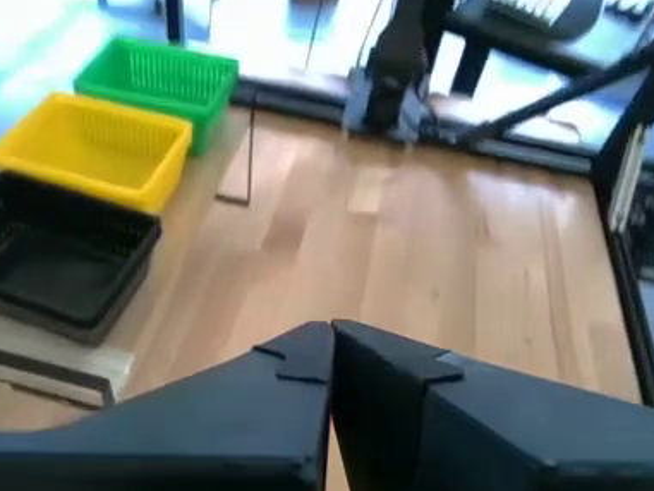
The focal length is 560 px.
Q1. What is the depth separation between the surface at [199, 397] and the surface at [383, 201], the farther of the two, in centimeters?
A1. 75.6

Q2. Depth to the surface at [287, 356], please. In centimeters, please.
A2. 8.4

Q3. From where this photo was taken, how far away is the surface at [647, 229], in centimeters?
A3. 92.7

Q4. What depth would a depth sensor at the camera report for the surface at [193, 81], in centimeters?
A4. 64.0

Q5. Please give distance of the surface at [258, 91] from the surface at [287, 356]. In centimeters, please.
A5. 91.3

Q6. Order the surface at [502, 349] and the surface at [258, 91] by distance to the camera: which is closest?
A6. surface at [502, 349]

